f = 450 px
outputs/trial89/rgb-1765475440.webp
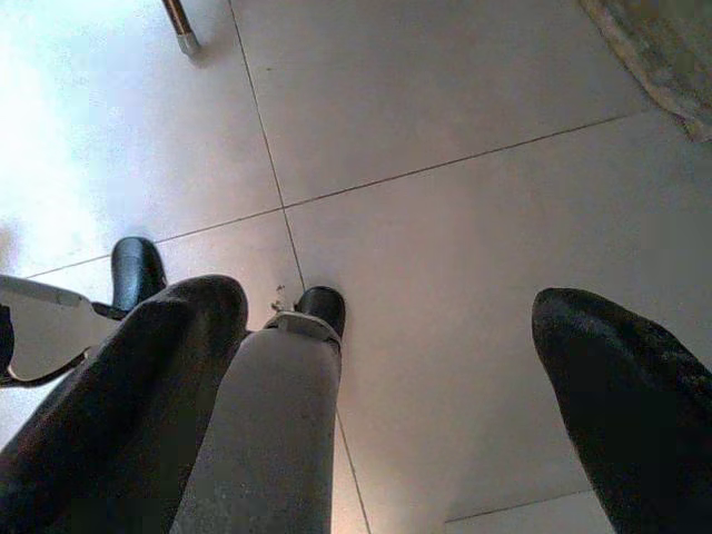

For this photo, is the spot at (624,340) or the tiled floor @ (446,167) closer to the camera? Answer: spot at (624,340)
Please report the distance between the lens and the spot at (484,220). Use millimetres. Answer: 611
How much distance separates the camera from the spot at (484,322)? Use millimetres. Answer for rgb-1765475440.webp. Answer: 619
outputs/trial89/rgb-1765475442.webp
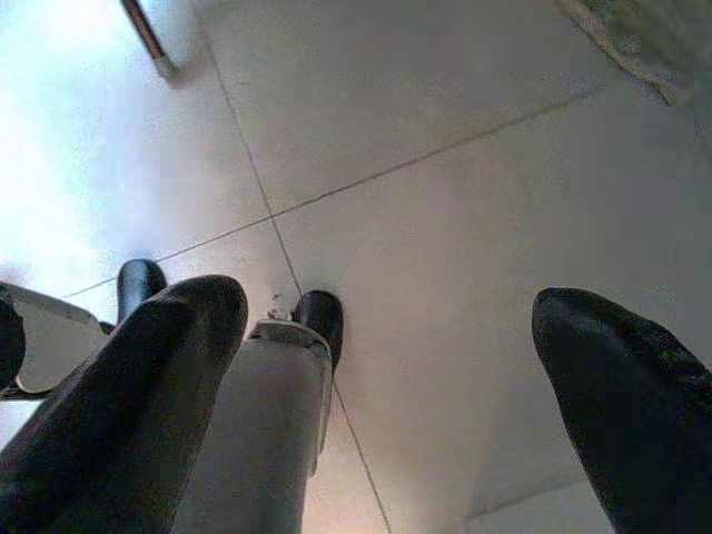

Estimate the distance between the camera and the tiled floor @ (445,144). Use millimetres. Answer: 609
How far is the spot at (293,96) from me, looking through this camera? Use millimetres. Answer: 613
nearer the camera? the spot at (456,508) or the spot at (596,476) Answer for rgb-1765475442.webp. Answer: spot at (596,476)
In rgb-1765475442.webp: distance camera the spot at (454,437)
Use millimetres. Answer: 628
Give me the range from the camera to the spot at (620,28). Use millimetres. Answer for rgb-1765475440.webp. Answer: 597
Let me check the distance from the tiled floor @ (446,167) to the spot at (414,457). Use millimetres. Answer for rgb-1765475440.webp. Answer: 407
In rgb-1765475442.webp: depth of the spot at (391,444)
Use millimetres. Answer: 633
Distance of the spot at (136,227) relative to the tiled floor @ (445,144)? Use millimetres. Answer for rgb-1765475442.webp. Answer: 445
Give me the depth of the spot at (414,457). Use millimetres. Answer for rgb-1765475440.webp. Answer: 636
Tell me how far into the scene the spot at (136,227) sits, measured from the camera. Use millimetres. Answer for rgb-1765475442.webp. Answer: 632
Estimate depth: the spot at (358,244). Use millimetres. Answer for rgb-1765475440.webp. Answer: 617
